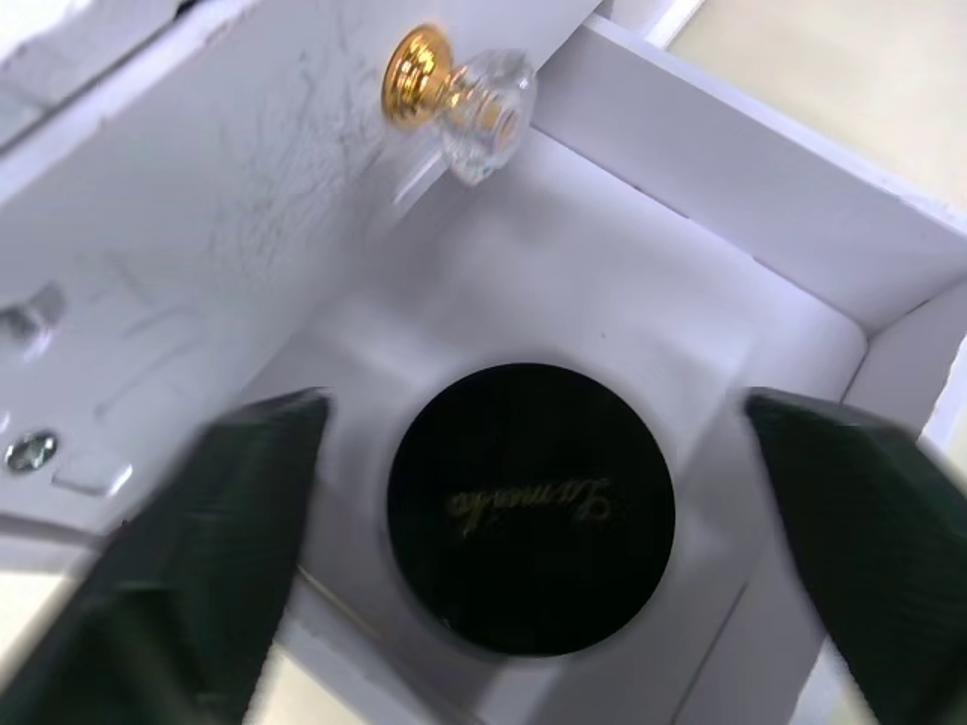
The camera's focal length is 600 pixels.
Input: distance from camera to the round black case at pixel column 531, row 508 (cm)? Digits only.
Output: 10.6
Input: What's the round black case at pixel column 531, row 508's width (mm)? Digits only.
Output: 51
